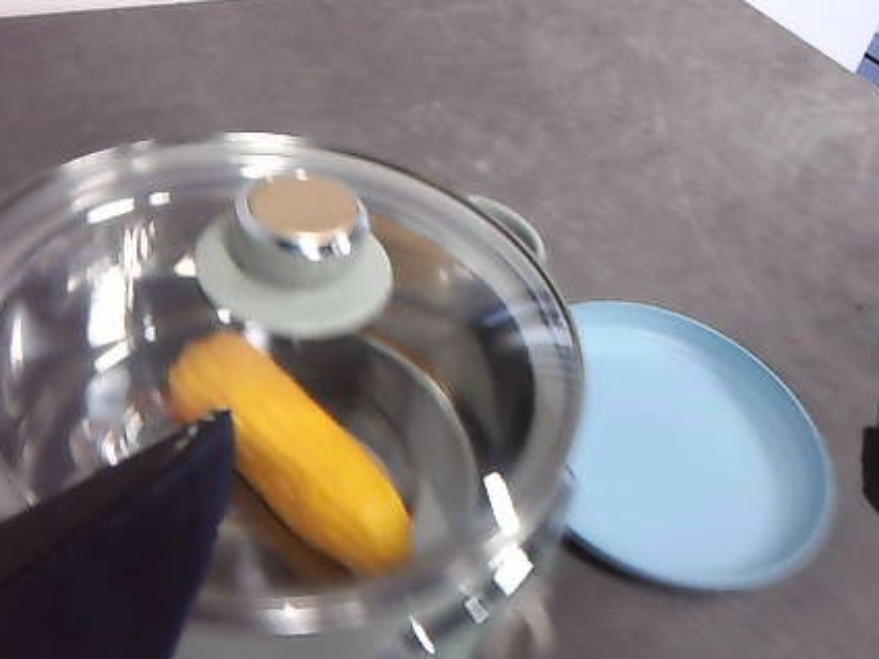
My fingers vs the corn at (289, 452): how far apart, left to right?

Left by 0.108 meters.

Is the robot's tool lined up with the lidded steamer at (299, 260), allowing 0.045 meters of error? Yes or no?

No.

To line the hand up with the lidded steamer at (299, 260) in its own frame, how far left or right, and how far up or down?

Left by 0.087 meters and down by 0.045 meters.

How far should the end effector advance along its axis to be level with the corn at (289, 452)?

0.215 meters.

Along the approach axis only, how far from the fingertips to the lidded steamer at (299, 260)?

0.186 meters.

